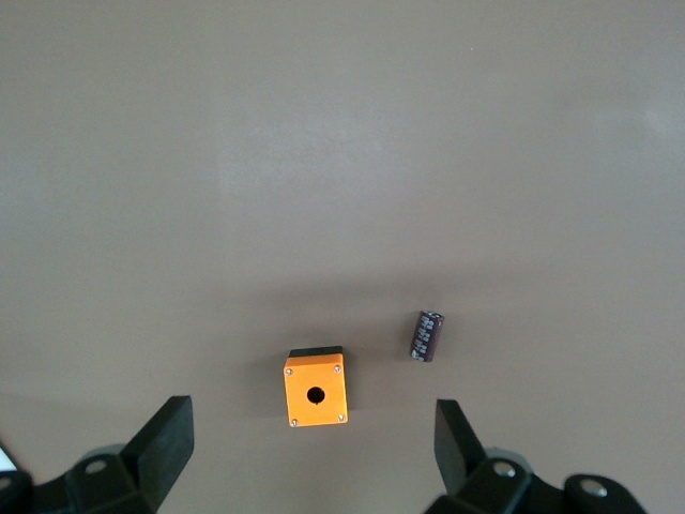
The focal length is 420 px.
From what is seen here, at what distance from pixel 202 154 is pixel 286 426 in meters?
0.384

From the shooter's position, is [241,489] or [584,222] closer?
[584,222]

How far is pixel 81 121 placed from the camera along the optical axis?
52.4 cm

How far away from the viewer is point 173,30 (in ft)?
1.682

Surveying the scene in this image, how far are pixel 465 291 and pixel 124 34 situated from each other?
54.6 cm

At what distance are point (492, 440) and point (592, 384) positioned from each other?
15.9 cm

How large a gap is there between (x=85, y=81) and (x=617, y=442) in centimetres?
86.7

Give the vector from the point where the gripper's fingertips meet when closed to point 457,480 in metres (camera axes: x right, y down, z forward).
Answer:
(0.043, 0.005, -0.044)

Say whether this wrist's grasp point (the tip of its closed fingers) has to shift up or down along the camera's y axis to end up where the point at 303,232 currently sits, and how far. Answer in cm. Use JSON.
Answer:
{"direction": "up", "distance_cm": 9.4}

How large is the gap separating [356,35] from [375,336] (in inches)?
15.29

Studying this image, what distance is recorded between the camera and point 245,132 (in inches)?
20.80

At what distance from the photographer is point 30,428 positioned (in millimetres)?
571

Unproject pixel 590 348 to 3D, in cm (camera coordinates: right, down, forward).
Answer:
(33.8, 12.4, 56.7)

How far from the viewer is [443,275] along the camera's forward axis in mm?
553

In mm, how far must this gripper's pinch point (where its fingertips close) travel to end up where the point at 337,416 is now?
371

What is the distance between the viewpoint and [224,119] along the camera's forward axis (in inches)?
20.71

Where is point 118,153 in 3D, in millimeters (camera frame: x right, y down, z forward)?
(-292, -135, 530)

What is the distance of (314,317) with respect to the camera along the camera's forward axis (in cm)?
55.8

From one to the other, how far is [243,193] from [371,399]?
32.9cm

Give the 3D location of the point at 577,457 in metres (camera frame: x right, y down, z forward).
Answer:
(0.331, 0.284, 0.585)

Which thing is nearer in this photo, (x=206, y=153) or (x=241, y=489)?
(x=206, y=153)

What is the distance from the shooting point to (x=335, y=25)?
51.4 cm

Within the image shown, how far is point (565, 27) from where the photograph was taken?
0.517 m

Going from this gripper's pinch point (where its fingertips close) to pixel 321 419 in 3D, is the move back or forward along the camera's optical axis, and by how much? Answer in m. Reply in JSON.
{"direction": "forward", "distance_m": 0.346}
